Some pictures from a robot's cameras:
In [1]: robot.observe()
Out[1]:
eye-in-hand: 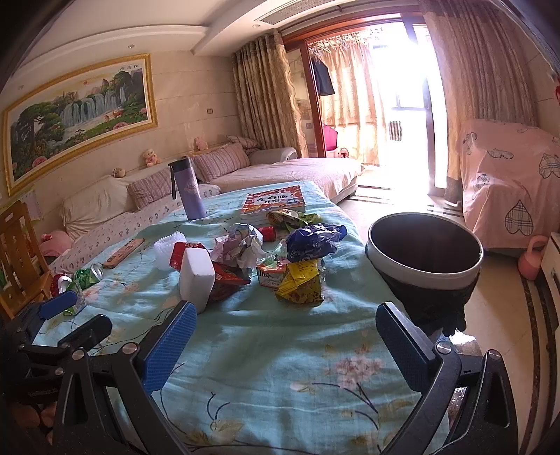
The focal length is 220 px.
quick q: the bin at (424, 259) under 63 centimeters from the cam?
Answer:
yes
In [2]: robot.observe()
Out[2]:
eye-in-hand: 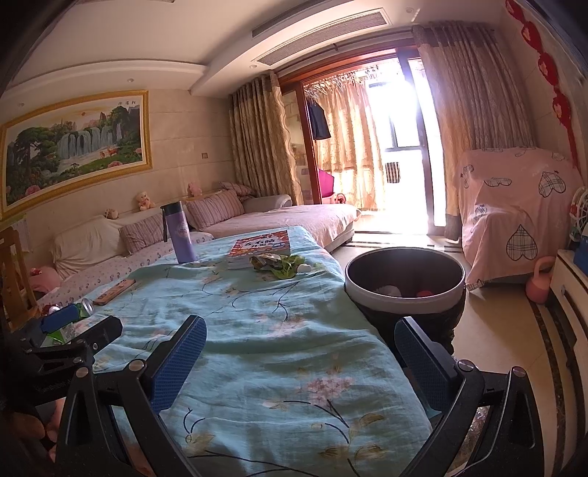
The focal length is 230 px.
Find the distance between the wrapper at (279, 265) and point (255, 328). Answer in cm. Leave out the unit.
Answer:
19.6
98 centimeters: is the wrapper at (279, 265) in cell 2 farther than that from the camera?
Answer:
no
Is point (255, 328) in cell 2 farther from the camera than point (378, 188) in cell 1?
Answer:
no
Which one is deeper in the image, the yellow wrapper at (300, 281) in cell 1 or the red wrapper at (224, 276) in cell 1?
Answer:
red wrapper
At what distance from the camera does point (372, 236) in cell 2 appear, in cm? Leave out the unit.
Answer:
234.2
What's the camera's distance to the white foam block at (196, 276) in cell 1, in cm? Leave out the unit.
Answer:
22.0
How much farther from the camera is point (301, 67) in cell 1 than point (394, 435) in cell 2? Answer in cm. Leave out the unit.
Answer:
206.9
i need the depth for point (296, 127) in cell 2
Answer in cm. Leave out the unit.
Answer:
270.8
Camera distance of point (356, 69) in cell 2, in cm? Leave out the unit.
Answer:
198.8
